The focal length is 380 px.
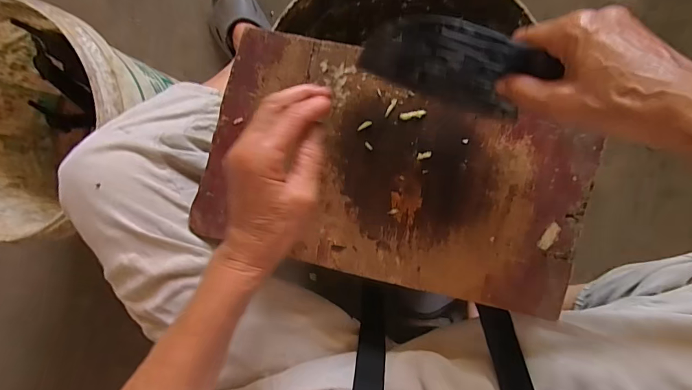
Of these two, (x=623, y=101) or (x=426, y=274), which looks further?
(x=426, y=274)

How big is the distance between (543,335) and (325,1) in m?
0.418

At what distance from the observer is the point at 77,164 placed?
1.202 feet

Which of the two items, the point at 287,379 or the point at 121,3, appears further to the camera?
the point at 121,3

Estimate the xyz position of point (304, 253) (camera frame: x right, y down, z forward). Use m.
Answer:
(-0.041, 0.059, 0.381)

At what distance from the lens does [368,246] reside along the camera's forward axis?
37.6 centimetres

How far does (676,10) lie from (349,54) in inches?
26.02

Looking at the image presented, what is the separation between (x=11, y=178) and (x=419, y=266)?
62.6 cm

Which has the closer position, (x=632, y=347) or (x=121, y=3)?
(x=632, y=347)

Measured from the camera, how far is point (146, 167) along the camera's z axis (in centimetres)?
38.2

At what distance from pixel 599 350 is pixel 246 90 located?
16.24 inches

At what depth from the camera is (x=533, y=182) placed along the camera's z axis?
35.4cm

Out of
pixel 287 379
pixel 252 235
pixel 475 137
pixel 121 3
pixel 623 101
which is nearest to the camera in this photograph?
pixel 623 101

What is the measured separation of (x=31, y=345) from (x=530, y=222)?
1105 millimetres

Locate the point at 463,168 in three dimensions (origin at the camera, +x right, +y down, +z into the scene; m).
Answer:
(0.111, -0.025, 0.359)

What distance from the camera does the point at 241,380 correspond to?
39.2cm

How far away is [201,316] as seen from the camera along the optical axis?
27.4cm

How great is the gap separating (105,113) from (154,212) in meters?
0.154

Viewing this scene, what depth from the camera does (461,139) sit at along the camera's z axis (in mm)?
356

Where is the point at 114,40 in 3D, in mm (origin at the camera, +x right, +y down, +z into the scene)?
(-432, -288, 711)

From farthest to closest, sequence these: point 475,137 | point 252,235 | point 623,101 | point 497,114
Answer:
1. point 475,137
2. point 497,114
3. point 252,235
4. point 623,101

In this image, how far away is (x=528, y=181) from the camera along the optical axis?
0.354m

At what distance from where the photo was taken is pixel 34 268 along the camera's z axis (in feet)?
2.787
